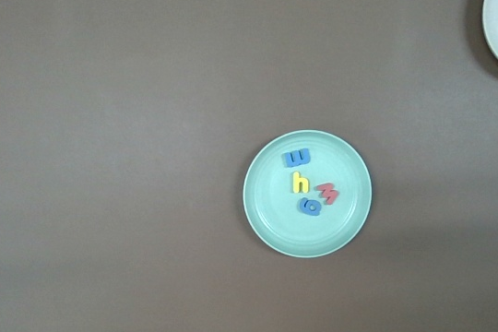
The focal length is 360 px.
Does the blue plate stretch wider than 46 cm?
nope
